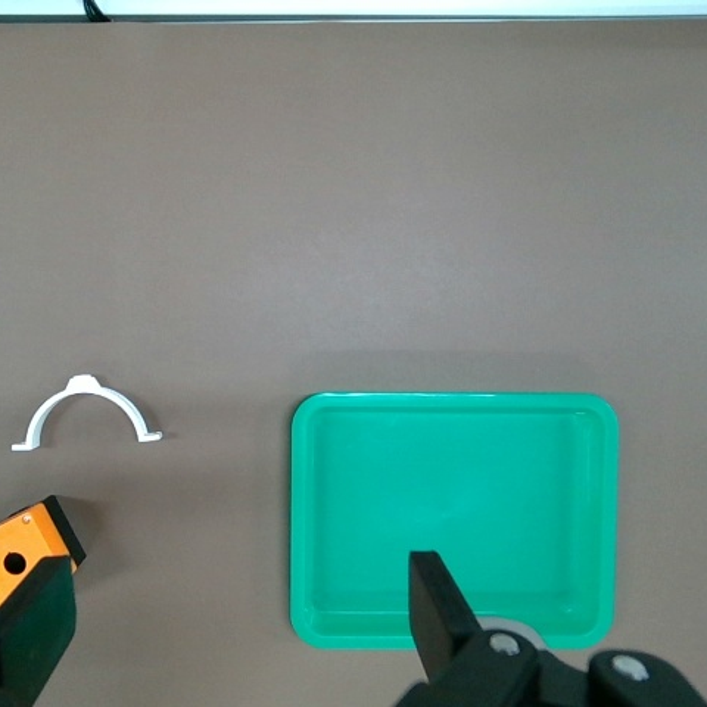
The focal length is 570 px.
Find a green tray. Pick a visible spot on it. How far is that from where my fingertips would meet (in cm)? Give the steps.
Where the fingertips would meet: at (241, 563), depth ≈ 16.4 cm
Green tray: at (497, 482), depth ≈ 60.4 cm
Ahead = object depth - fingertip depth = 60.4 - 16.4 = 44.0 cm
Right of the fingertips ≈ 24.3 cm
Down from the fingertips ≈ 7.5 cm
Total distance = sqrt(ahead^2 + right^2 + down^2) = sqrt(44.0^2 + 24.3^2 + 7.5^2) = 50.8 cm
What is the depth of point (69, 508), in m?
0.600
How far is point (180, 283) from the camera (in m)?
0.596
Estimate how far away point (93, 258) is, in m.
0.594
